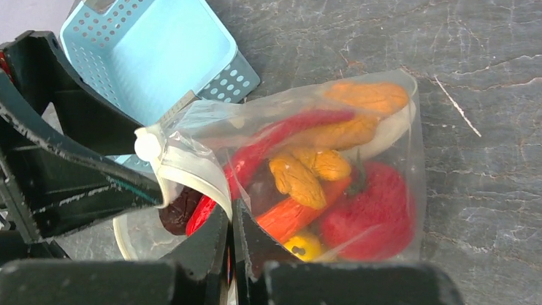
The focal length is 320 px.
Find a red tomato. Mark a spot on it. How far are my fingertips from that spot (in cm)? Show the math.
Where the fingertips would meet: at (231, 204), depth ~ 15.0 cm
Red tomato: at (368, 221), depth ~ 22.2 cm
Forward = object depth - fingertip depth = 22.2 - 15.0 = 7.2 cm
Right of the fingertips ~ 9.6 cm
Down from the fingertips ~ 2.1 cm
Total distance = sqrt(forward**2 + right**2 + down**2) = sqrt(7.2**2 + 9.6**2 + 2.1**2) = 12.2 cm
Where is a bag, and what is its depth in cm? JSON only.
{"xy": [310, 151], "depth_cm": 22.9}
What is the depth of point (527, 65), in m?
0.261
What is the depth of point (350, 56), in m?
0.338
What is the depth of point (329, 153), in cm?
23.0
